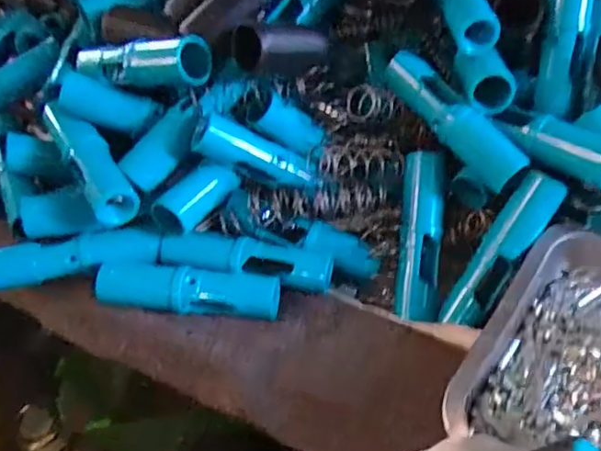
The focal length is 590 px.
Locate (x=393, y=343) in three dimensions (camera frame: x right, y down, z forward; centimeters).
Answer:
(6.3, 7.9, 39.0)

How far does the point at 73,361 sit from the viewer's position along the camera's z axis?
777 millimetres

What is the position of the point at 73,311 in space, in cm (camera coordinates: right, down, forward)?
(-15.9, 6.2, 43.1)

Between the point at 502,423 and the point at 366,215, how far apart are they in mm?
169

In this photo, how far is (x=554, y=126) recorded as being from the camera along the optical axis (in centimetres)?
39.3

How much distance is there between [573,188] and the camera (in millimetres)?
382

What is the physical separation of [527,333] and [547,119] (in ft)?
0.476

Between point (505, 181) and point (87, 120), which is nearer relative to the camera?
point (505, 181)

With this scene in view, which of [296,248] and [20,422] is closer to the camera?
[296,248]

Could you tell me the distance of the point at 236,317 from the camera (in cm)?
40.5

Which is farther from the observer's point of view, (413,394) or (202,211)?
(202,211)

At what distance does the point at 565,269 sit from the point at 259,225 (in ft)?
0.691

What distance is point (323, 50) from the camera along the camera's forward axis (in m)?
0.432

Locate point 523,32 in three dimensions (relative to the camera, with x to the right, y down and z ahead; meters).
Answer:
(0.157, -0.135, 0.415)

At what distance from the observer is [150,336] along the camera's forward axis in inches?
16.44

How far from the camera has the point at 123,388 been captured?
2.804 ft

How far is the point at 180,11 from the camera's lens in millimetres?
438

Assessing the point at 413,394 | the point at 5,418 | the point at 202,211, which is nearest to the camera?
the point at 413,394

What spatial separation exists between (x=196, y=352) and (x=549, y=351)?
0.765 ft

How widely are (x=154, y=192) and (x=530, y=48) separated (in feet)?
0.924

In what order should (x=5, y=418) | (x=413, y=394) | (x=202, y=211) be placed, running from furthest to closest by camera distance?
(x=5, y=418)
(x=202, y=211)
(x=413, y=394)

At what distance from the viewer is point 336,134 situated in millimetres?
446
